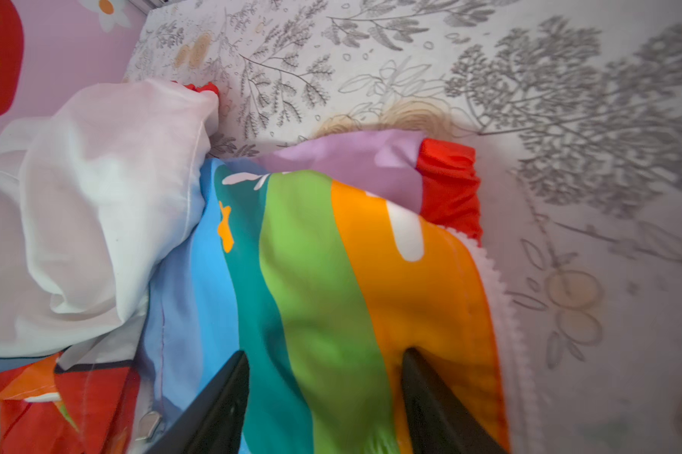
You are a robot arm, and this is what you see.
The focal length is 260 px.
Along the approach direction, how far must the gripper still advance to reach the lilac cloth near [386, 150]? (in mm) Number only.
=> 54
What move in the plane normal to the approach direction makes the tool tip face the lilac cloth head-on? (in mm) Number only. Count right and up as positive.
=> [+29, +63]
